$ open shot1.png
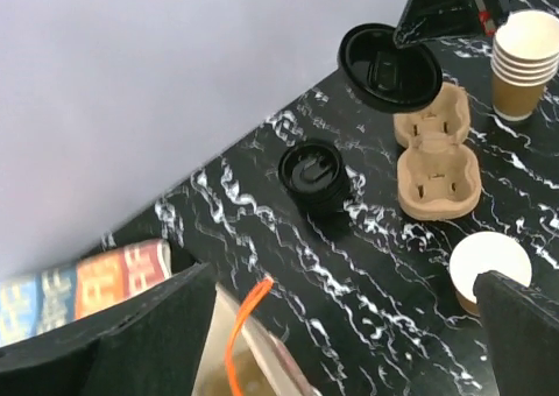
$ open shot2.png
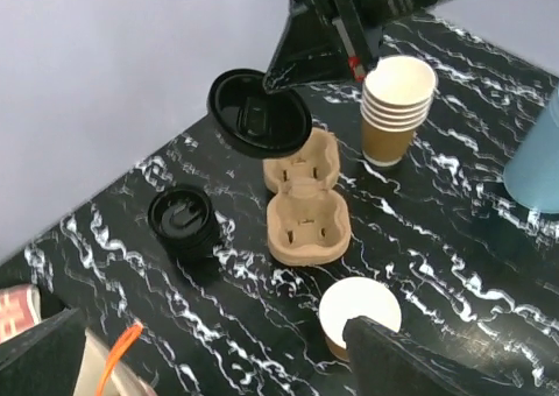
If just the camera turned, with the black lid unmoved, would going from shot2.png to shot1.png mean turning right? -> no
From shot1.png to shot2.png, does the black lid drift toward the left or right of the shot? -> left
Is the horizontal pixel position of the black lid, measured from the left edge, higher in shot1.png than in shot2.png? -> yes
